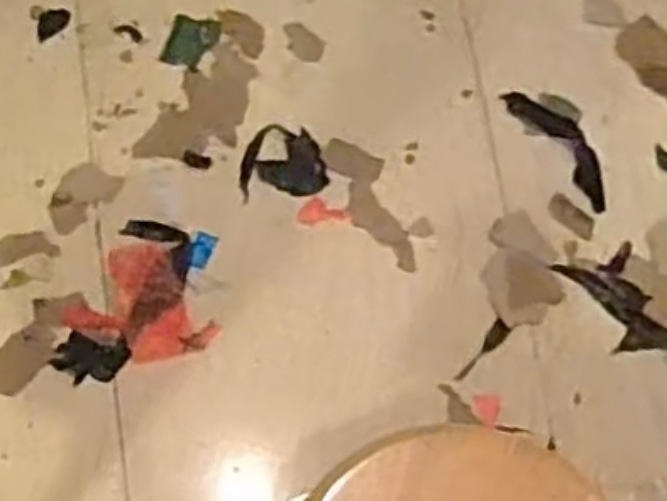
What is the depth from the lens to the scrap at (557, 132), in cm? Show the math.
Opposite edges: (503, 93), (604, 212)
Physical span across the line of sight ~ 20.7 cm
Apparent span = sqrt((604 - 503)**2 + (212 - 93)**2) = 156 px
Focal length ~ 1030 px
Depth = focal length * physical span / apparent span = 1030 * 20.7 / 156 = 136.7 cm
